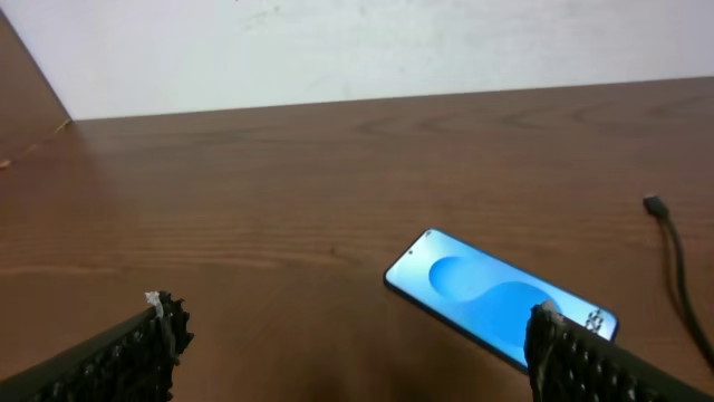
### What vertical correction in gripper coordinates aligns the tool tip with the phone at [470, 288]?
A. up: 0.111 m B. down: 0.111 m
B.

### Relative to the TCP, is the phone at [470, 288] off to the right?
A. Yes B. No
A.

